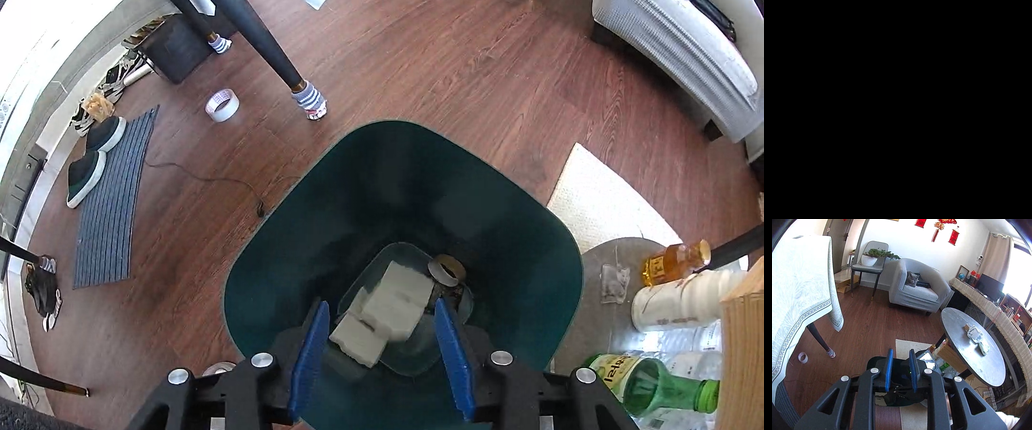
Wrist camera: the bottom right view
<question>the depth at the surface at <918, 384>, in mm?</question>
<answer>72 millimeters</answer>
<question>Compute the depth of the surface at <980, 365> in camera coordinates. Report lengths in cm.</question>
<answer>23.1 centimeters</answer>
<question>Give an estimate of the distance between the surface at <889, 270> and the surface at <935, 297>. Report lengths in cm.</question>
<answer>86.8 centimeters</answer>
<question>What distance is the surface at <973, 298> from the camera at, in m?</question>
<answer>1.100 meters</answer>
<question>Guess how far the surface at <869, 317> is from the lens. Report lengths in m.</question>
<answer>1.046 meters</answer>
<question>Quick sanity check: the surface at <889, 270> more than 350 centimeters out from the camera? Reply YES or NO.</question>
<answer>NO</answer>
